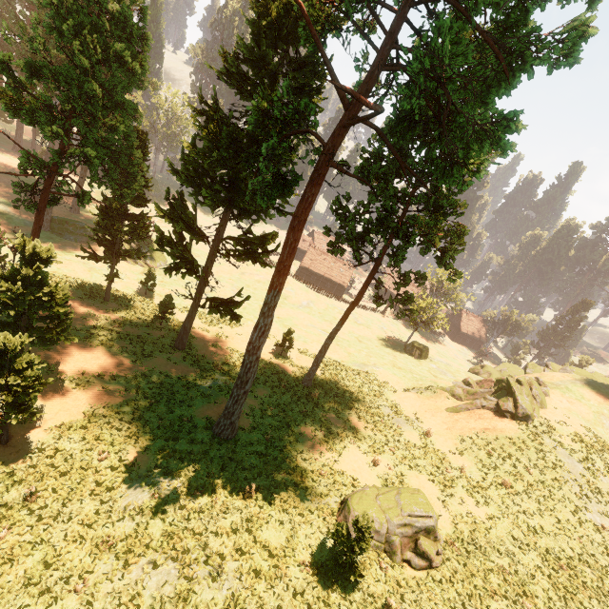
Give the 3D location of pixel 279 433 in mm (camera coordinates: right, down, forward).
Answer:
(-1857, 9494, 22422)

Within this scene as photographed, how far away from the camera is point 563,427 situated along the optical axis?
26312mm

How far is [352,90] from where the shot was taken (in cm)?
1012

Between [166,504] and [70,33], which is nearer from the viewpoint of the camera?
[166,504]

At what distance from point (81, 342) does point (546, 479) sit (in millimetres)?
36282

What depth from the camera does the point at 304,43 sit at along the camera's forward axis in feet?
54.1

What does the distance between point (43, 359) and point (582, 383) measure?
5068 cm

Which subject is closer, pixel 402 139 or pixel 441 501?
pixel 402 139

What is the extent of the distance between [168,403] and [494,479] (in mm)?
24429

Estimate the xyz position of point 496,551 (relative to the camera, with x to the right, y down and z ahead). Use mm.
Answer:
(11138, 14343, 17688)

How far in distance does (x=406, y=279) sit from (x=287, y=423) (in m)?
15.6

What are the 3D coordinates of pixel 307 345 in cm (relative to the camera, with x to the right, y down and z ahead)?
(45, 559, 4109)

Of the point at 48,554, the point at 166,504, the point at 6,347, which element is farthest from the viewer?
the point at 166,504

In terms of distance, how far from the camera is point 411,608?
13.4 metres

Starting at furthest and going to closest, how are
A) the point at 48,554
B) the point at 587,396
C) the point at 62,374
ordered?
the point at 587,396 → the point at 62,374 → the point at 48,554

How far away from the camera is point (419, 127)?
60.8 ft

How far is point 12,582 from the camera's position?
1023cm

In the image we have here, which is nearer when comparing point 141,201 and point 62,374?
point 62,374

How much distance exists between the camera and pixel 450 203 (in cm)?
2002

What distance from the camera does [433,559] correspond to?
51.3 feet

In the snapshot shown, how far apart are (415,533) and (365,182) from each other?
799 inches

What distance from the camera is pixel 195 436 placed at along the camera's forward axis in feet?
62.8

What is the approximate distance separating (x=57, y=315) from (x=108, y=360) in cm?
618
